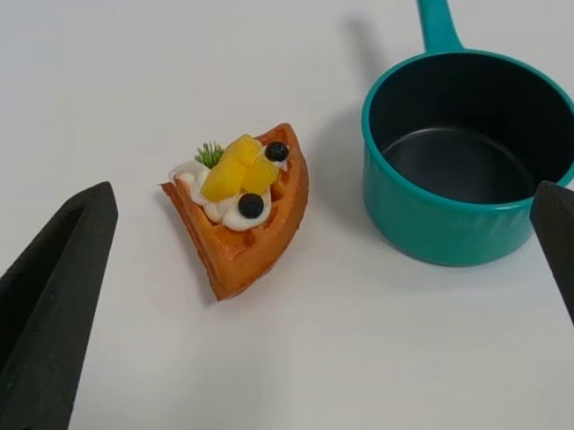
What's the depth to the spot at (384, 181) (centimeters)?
29 centimeters.
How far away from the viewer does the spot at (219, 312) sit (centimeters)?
31 centimeters or so.
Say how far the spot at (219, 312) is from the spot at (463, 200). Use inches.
I'd say 6 inches.
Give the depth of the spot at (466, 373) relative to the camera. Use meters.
Estimated at 0.28 meters.
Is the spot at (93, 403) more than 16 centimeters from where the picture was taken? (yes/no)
yes
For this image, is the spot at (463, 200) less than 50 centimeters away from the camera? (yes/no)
yes
